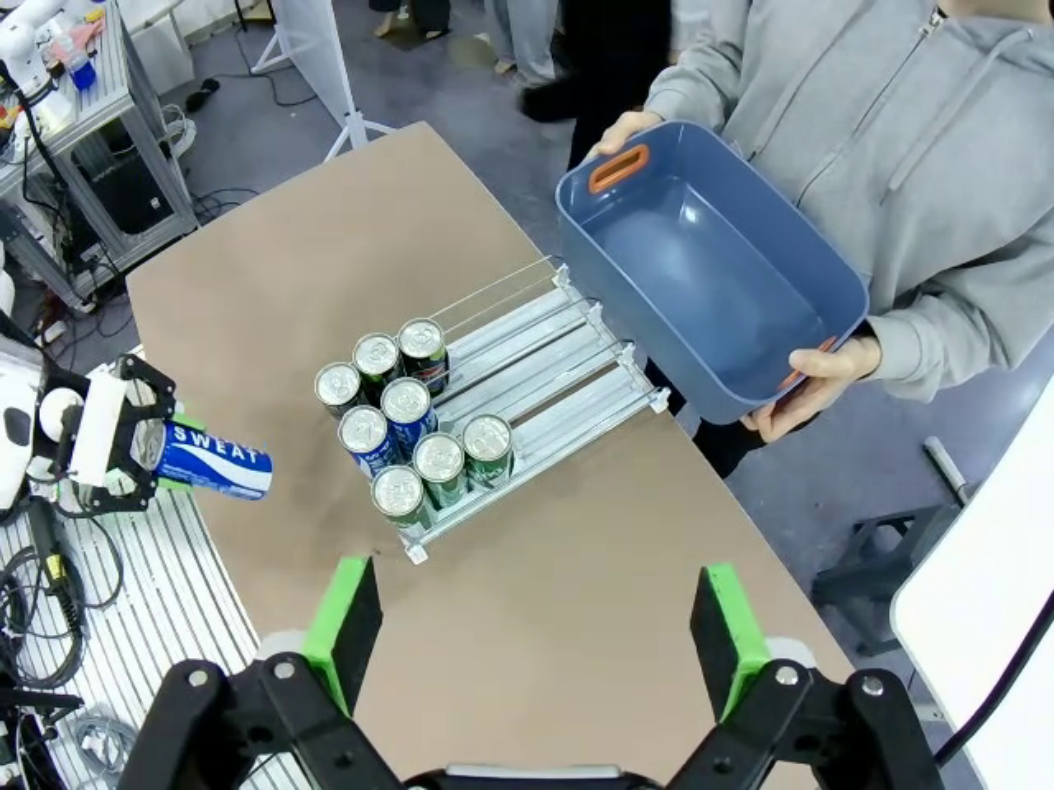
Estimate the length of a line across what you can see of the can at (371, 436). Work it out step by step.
Physical size ≈ 5.0 cm
Edge pixels: (348, 451), (389, 427)
Size in pixels = sqrt((389 - 348)^2 + (451 - 427)^2) = 48 px
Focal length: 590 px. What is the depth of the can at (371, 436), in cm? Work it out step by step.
Depth = focal length * physical size / size in pixels = 590 * 5.0 / 48 = 61.5 cm
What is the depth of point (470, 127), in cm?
212.5
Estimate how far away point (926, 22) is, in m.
0.35
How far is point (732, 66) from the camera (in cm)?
60.5
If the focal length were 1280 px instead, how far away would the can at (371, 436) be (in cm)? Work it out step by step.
Depth = focal length * physical size / size in pixels = 1280 * 5.0 / 48 = 133.3 cm
